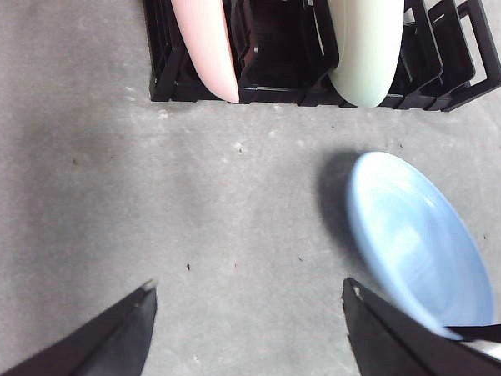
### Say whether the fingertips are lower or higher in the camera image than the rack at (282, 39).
Lower

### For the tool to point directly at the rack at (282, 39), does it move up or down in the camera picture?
Up

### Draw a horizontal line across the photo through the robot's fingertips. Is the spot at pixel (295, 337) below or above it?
Below

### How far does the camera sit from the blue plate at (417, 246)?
Approx. 41 cm

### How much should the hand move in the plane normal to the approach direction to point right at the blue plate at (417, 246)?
Right 18 cm, down 12 cm

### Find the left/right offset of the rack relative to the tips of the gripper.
Right 3 cm

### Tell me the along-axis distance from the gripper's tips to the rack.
Approx. 34 cm

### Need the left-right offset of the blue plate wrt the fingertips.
Right 18 cm

